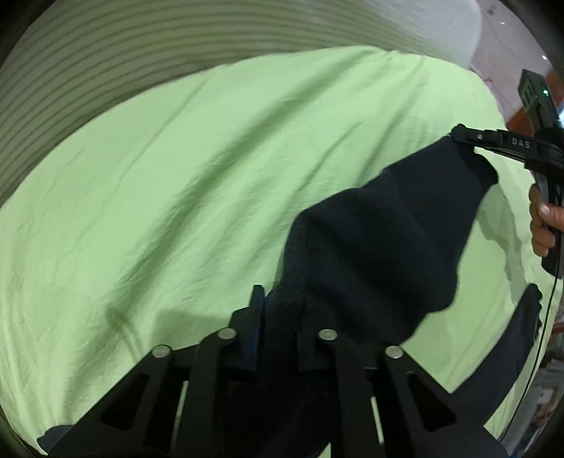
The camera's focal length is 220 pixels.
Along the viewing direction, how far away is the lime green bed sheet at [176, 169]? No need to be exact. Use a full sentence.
The camera is separated from the lime green bed sheet at [176, 169] by 130 millimeters.
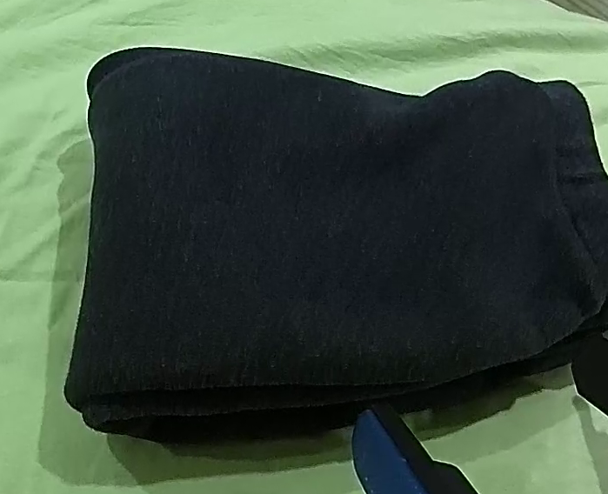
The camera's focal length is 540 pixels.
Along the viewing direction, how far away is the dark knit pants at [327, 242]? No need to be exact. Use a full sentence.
The camera is separated from the dark knit pants at [327, 242] by 181 millimeters.
